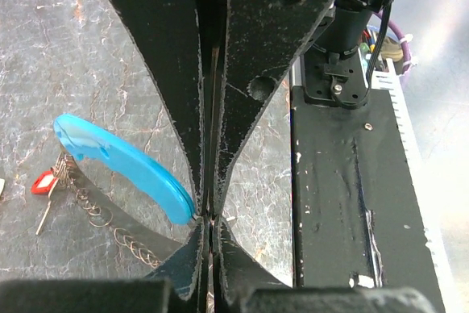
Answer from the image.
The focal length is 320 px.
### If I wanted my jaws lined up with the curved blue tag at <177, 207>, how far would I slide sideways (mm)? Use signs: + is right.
-16

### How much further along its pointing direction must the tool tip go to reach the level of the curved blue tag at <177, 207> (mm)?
6

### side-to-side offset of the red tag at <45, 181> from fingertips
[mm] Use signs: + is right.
-149

